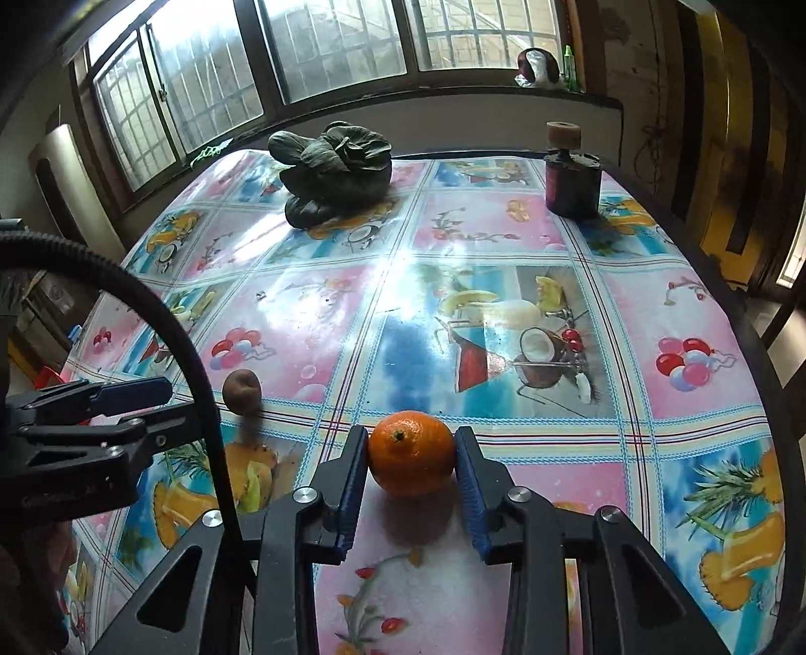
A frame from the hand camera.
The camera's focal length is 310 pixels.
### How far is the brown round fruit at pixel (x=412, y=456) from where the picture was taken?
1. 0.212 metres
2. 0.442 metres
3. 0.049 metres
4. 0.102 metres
4. 0.102 metres

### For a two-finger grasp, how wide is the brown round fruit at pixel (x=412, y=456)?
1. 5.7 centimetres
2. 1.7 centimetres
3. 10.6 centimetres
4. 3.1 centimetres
4. 3.1 centimetres

